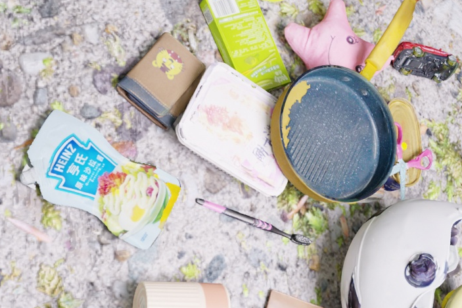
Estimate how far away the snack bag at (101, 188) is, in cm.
76.6
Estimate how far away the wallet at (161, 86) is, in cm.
83.0
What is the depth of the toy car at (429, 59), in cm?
104.2
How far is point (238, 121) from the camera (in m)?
0.82
